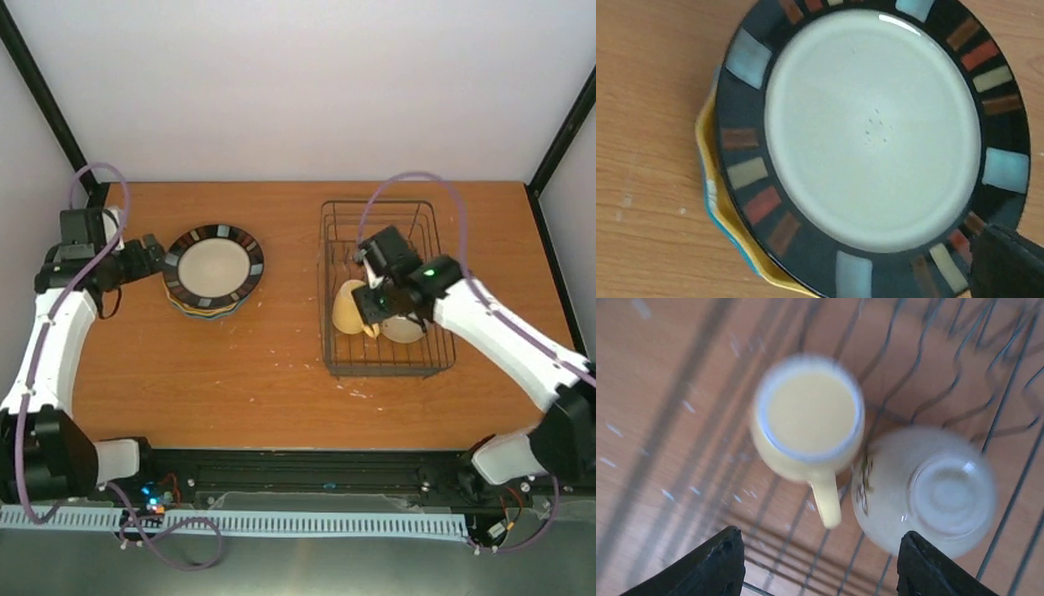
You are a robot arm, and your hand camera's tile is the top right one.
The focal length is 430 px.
find the forward offset of the stacked plates at x=872, y=128 from the fingertips along the tool axis
I need it in centimeters. A rough figure will do. Use a full sentence.
Along the tool axis, the stacked plates at x=872, y=128 sit beyond the tool tip by 18 cm.
Find the left/right offset of the stacked plates at x=872, y=128 relative to the tips of the gripper. I need it in centimeters. A rough figure will do. Use a full sentence.
To be in line with the stacked plates at x=872, y=128, the fingertips should slide 6 cm to the right.
